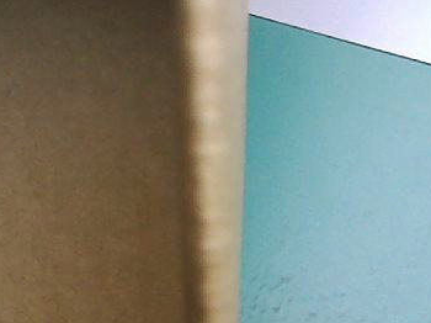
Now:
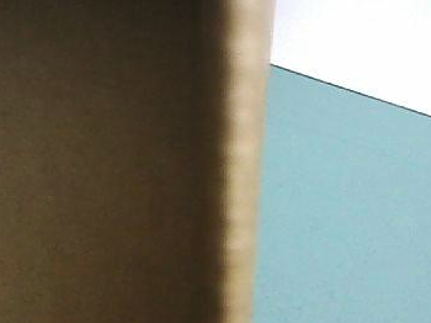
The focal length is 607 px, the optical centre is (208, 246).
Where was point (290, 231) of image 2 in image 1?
[340, 214]
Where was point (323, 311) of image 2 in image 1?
[368, 299]
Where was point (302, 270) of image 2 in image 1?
[349, 256]
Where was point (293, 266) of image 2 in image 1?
[340, 251]
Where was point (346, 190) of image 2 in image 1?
[410, 171]
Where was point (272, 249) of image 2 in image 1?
[319, 233]
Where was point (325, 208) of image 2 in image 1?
[383, 191]
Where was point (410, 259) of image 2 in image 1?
out of view
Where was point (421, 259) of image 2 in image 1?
out of view
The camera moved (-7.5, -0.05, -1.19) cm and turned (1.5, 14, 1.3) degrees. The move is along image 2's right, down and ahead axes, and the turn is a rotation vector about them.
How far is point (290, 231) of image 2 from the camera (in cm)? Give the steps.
In image 1: (340, 214)
Lens distortion: small
Without the rotation = (340, 214) rotated by (-1.5, -14, -1.3) degrees = (189, 229)
Parallax in x = 189 - 290 = -101 px
Pixels from centre = 189 - 208 = -19 px
Depth = (focal length * move right - pixels from centre * move ahead) / parallax = (607 * (-7.5) - (-19) * (-1.19)) / (-101) = (-4552.5 - 22.61) / (-101) = -4575.11 / (-101) = 45.3 cm
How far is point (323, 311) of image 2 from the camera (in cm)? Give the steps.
In image 1: (368, 299)
Lens distortion: small
Without the rotation = (368, 299) rotated by (-1.5, -14, -1.3) degrees = (218, 311)
Parallax in x = 218 - 323 = -105 px
Pixels from centre = 218 - 208 = 10 px
Depth = (focal length * move right - pixels from centre * move ahead) / parallax = (607 * (-7.5) - 10 * (-1.19)) / (-105) = (-4552.5 - (-11.9)) / (-105) = -4540.6 / (-105) = 43.2 cm
